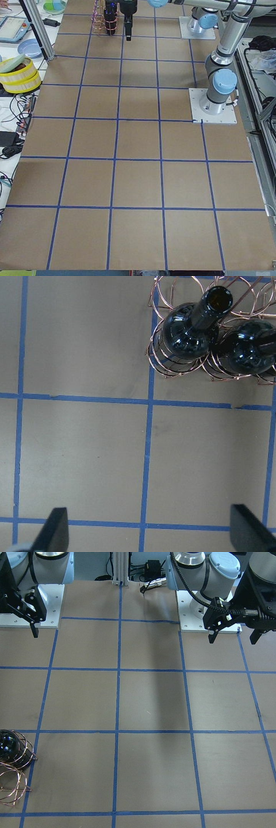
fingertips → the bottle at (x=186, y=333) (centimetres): 23
